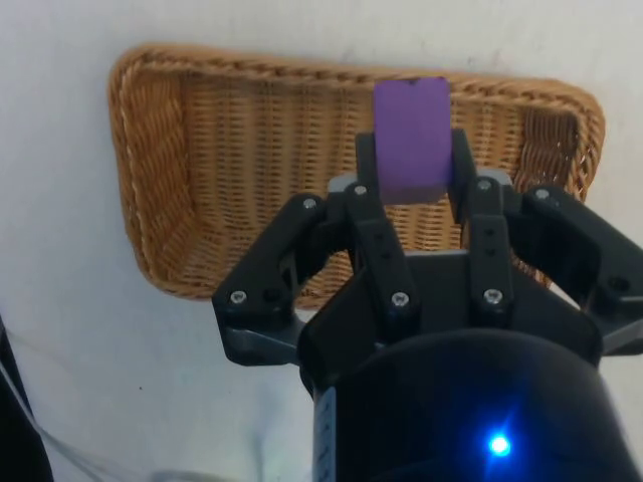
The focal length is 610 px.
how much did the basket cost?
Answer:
Can't tell the price from a photo.
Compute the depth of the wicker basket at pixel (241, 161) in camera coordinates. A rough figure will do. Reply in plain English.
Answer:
It's 44 cm away.
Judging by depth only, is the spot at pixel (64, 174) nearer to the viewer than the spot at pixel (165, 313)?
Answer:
yep
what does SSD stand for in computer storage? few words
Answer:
Solid-state drive
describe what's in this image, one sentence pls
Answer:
A black robot gripper is holding a purple block-shaped object over a tan wicker basket on a white surface.
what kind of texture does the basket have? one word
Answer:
Woven
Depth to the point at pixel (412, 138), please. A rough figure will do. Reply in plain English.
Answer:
20 cm.
